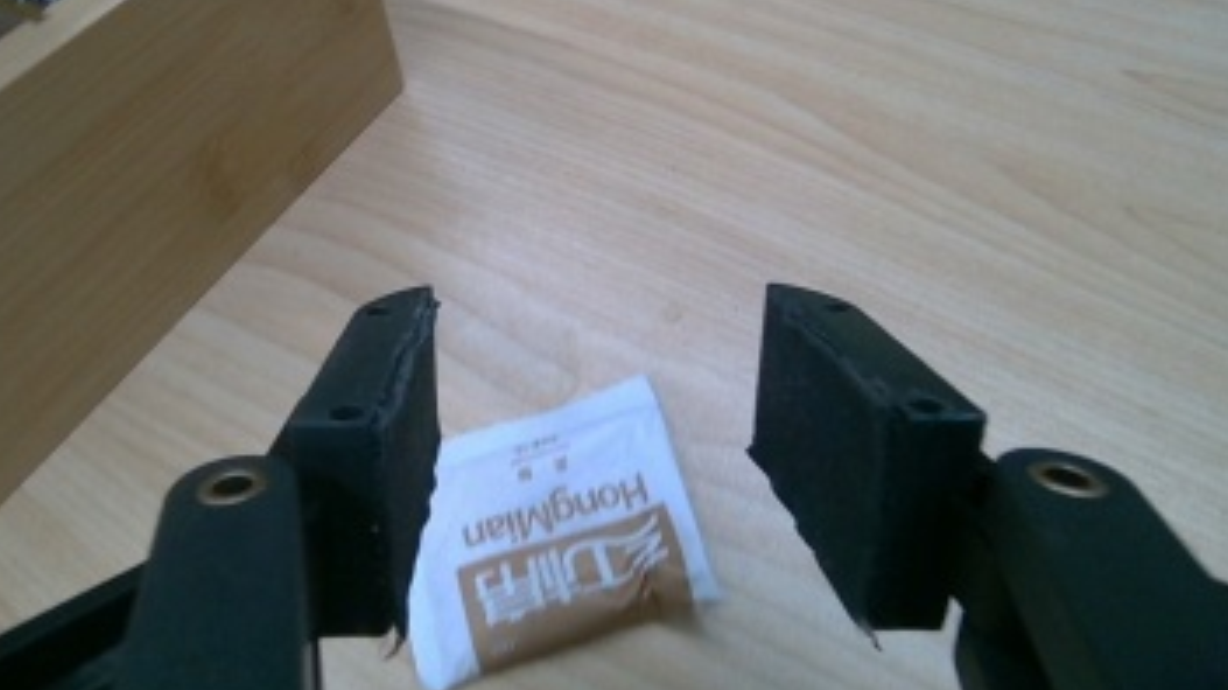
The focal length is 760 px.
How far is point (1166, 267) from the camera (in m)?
0.183
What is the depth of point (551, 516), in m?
0.152
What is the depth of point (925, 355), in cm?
17.4
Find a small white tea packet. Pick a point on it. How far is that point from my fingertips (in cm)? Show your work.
Where the fingertips would meet: pixel (594, 334), depth ≈ 11.2 cm
Small white tea packet: pixel (554, 551), depth ≈ 14.9 cm
Forward = object depth - fingertip depth = 14.9 - 11.2 = 3.7 cm
Right of the fingertips ≈ -0.5 cm
Down from the fingertips ≈ 4.5 cm
Distance = sqrt(forward^2 + right^2 + down^2) = sqrt(3.7^2 + (-0.5)^2 + 4.5^2) = 5.8 cm
